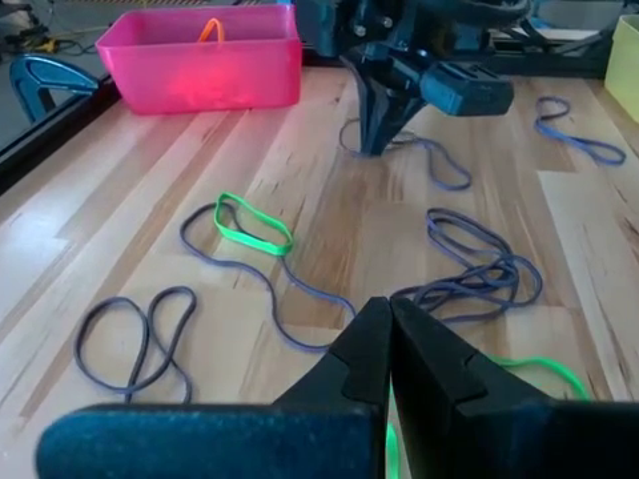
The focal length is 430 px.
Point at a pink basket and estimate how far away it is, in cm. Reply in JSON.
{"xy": [180, 75], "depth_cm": 39.3}
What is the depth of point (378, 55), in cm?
29.6
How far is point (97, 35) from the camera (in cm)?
331.1
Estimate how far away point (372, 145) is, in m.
0.349
